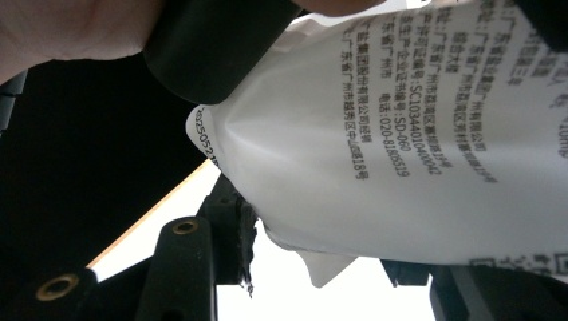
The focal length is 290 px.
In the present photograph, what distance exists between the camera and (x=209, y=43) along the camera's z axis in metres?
0.082

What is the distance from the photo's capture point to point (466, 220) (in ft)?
0.216

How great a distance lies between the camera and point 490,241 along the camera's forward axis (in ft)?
0.213

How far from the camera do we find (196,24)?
0.260ft

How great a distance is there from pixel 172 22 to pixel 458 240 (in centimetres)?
9.3

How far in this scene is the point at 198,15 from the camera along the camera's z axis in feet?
0.262

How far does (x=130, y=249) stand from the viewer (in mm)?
343

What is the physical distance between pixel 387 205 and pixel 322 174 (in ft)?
0.058

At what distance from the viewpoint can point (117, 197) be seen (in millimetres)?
430

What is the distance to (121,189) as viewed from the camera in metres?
0.433

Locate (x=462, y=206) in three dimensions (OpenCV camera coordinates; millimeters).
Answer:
(41, 11, 66)

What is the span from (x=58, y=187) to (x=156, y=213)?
0.141 metres

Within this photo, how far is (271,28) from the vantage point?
0.082 meters

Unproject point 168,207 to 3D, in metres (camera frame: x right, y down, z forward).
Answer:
(-0.158, 0.066, 0.397)

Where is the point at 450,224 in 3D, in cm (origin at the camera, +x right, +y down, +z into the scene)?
(3.9, 1.5, 6.7)
